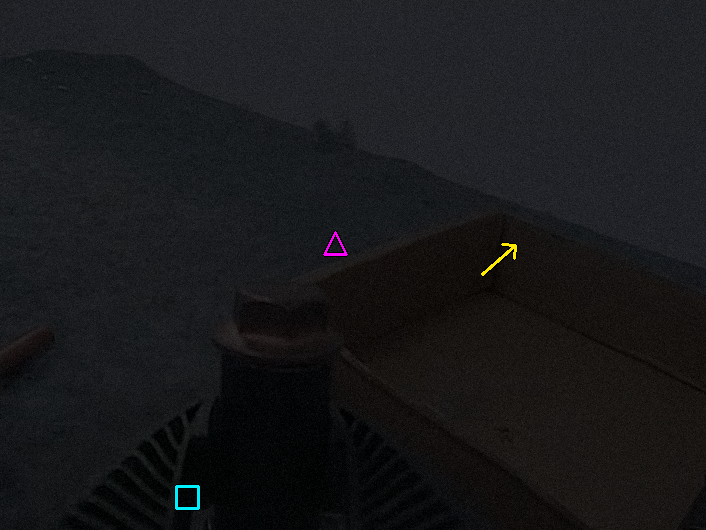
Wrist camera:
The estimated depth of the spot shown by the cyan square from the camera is 10.0 centimeters.
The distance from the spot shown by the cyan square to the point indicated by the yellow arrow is 25.4 centimeters.
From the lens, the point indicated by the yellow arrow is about 33.0 centimeters away.
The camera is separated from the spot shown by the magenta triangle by 37.8 centimeters.
